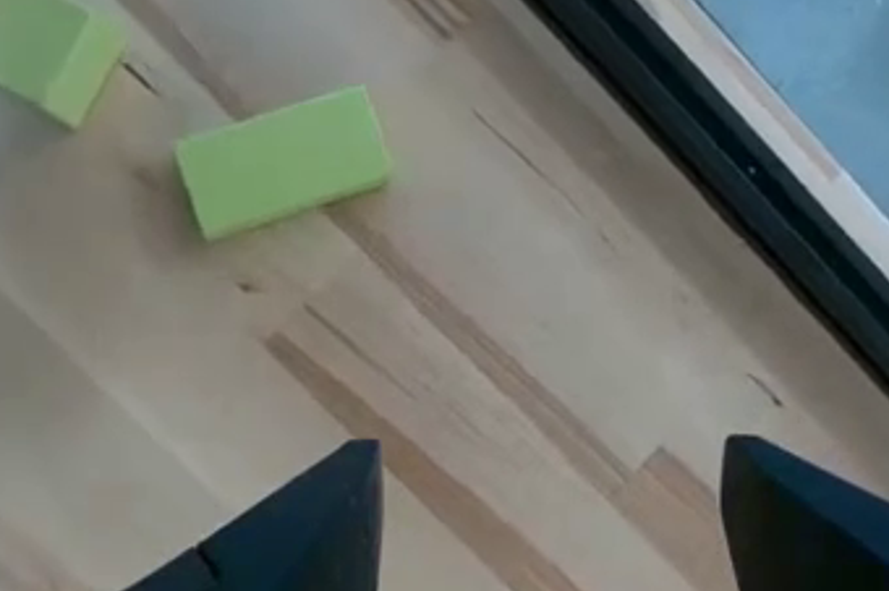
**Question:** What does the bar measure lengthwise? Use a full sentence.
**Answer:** The longest visible dimension of the bar is 60 mm.

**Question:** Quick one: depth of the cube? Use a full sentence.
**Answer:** From the lens, the cube is about 232 mm away.

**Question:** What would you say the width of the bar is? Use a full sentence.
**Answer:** The bar is approximately 31 mm in width.

